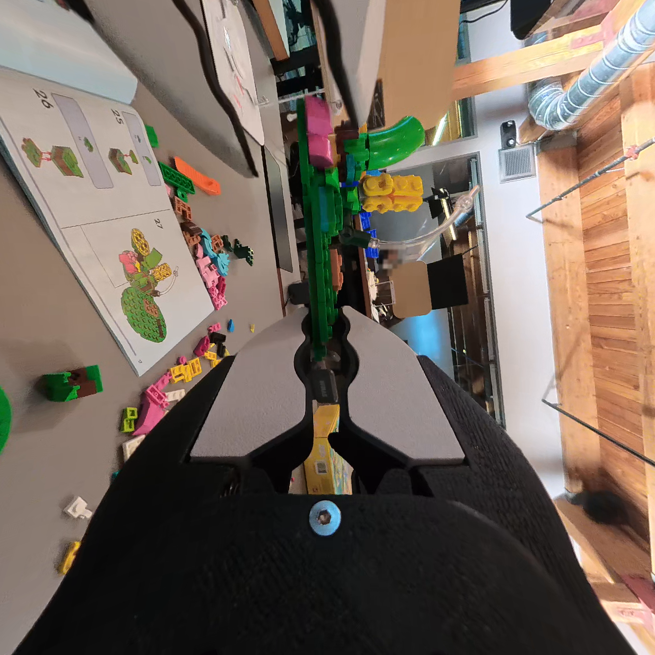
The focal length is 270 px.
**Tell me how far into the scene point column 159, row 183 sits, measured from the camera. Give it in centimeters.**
26 centimeters.

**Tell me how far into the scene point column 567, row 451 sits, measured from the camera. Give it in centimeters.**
356 centimeters.

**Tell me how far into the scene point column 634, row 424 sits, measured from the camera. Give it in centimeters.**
295 centimeters.

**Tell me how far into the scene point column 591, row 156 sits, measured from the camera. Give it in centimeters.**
308 centimeters.

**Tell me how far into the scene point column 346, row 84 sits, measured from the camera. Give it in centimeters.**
9 centimeters.

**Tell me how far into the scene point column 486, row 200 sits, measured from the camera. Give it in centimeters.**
358 centimeters.

